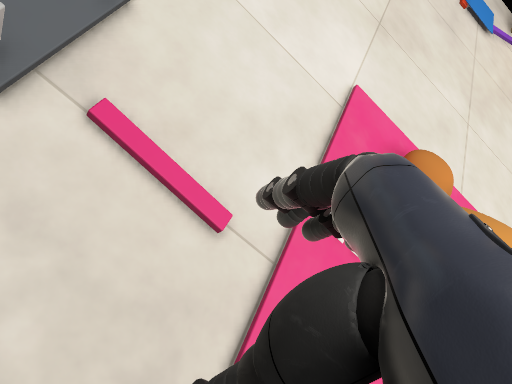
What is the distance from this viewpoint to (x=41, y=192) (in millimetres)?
327

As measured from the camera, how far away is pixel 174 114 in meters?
0.43

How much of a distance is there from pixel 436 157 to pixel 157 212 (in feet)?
1.40

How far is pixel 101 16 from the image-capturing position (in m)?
0.41

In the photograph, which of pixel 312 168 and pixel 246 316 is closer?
pixel 312 168

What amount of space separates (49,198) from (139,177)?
0.267ft

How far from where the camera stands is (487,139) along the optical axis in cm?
91.6

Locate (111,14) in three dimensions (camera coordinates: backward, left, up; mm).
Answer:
(-430, 155, 191)

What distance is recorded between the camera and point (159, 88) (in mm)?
433

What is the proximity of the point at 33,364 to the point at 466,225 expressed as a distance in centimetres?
30.3

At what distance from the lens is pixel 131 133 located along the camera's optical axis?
381 millimetres

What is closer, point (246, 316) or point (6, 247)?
point (6, 247)

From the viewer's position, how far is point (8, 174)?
1.042ft

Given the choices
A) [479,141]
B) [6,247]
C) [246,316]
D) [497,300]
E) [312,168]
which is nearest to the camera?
[497,300]

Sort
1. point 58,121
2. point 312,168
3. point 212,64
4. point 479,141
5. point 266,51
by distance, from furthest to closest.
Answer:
point 479,141
point 266,51
point 212,64
point 58,121
point 312,168

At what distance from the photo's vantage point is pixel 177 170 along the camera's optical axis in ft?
1.30

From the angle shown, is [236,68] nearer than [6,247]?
No

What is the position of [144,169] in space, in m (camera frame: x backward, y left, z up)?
(-0.388, 0.108, 0.022)

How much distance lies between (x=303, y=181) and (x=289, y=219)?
5.6 centimetres

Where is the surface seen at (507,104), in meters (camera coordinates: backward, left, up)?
(-1.085, -0.682, 0.237)

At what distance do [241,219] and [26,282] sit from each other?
210 millimetres

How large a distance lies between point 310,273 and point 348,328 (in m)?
0.36

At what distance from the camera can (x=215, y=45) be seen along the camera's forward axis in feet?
1.66
